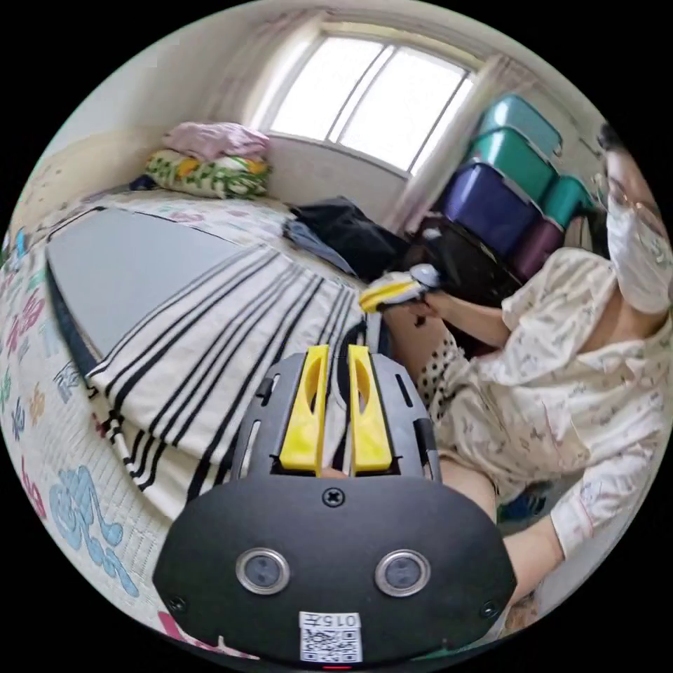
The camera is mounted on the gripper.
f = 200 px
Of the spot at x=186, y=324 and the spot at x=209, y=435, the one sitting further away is the spot at x=186, y=324.
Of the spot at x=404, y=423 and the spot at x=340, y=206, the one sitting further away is the spot at x=340, y=206.
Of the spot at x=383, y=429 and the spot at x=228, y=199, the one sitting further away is the spot at x=228, y=199.
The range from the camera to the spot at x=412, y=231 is one thousand two hundred forty-four millimetres.
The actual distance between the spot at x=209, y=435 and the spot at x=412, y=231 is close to one thousand five hundred sixty-two millimetres.
